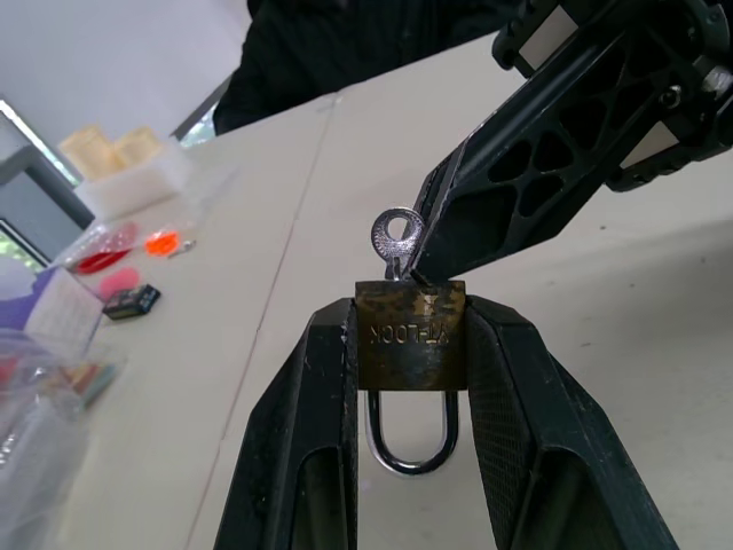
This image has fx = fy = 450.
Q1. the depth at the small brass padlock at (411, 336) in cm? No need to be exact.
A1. Its depth is about 10 centimeters.

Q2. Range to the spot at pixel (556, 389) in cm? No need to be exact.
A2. Looks like 6 centimeters.

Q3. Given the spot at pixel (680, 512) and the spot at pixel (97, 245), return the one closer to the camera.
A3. The spot at pixel (680, 512) is closest.

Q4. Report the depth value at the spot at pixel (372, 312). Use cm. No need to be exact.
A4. Around 10 centimeters.

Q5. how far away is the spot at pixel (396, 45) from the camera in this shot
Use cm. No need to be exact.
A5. Roughly 85 centimeters from the viewpoint.

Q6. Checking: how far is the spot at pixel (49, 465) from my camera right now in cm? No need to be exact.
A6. I'd estimate 26 centimeters.

